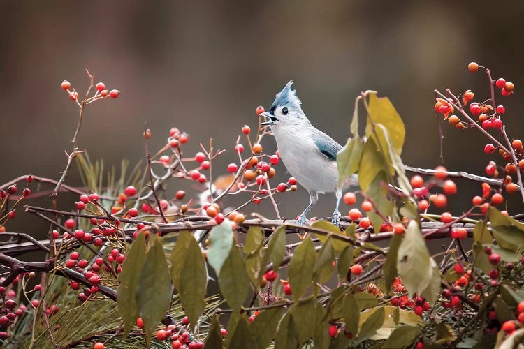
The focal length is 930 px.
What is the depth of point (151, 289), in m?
0.42
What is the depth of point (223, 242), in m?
0.41
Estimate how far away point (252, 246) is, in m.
0.43
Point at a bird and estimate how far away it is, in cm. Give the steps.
Location: (305, 150)
Opposite edges: (277, 94), (337, 225)
Size in pixels = √((337 - 277)² + (225 - 94)²) = 144 px
True size ≈ 10.8 cm
Depth = focal length × true size / size in pixels = 930 × 10.8 / 144 = 69.8 cm
